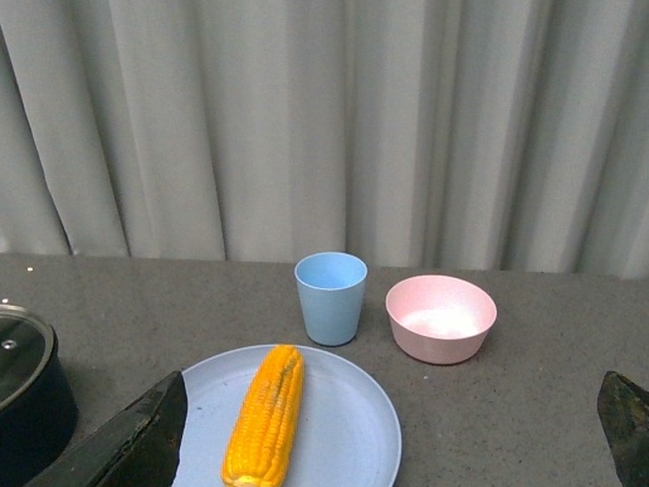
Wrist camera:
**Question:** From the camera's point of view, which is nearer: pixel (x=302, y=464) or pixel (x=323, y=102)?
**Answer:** pixel (x=302, y=464)

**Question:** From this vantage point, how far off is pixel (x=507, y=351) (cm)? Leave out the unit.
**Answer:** 54.0

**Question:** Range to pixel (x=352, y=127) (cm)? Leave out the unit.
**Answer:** 65.5

